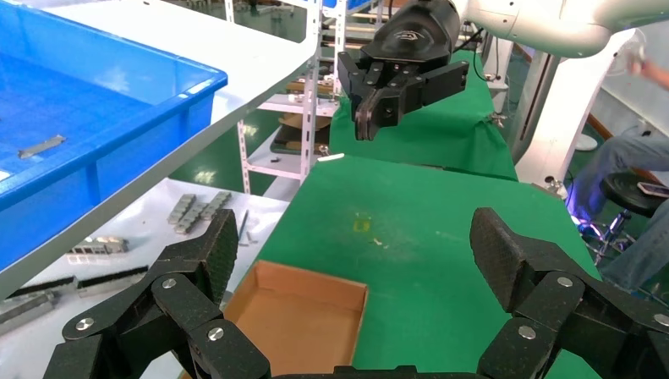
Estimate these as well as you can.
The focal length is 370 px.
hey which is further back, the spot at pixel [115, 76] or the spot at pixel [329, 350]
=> The spot at pixel [329, 350]
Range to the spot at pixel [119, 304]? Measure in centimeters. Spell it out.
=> Ten centimetres
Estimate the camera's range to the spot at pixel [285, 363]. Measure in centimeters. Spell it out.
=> Fifty centimetres
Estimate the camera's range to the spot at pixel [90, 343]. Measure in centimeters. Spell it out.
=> Eight centimetres
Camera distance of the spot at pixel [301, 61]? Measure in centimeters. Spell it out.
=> Sixty-eight centimetres
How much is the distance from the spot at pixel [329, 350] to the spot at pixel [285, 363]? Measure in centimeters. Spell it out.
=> Six centimetres
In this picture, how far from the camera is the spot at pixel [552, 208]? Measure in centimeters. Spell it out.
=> Eighty-five centimetres
